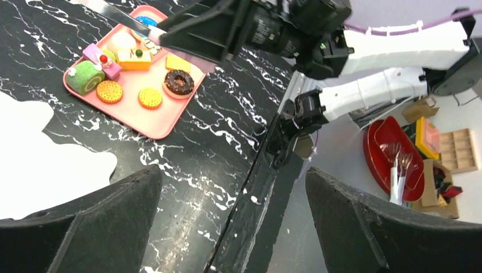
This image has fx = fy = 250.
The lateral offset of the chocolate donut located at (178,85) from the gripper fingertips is 126 mm to the left.
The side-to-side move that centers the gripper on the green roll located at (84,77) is 268 mm to the left.
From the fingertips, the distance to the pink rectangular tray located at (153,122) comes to 401 mm.
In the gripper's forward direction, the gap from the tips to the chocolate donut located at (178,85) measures 355 mm.
